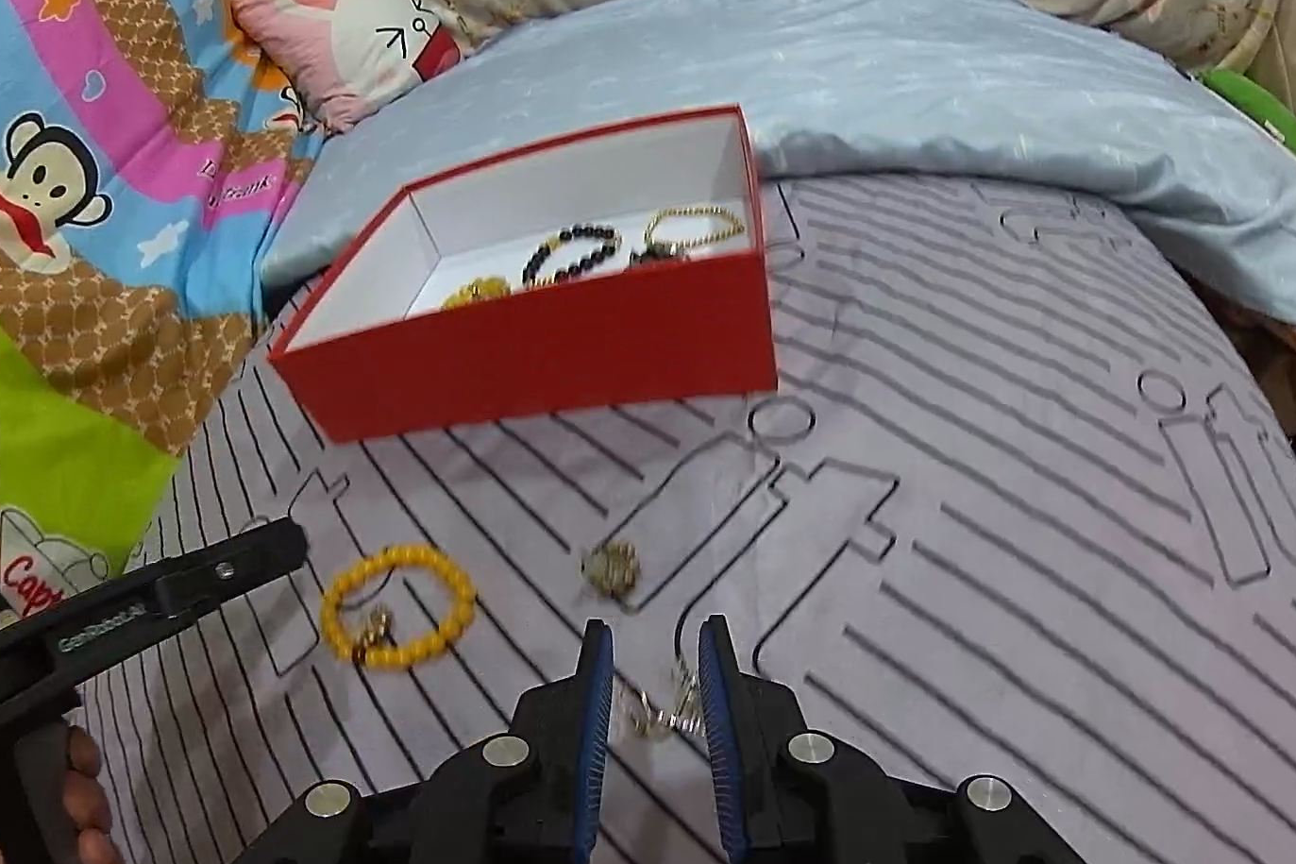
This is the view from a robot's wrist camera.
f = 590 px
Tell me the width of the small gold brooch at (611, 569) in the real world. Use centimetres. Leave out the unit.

2.1

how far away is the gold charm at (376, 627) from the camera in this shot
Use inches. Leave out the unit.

8.0

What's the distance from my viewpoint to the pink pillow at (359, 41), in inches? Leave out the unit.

25.2

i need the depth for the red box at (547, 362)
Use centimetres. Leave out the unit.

22.4

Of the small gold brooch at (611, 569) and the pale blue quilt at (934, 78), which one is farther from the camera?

pale blue quilt

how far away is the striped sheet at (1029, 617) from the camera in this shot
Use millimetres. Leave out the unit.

152

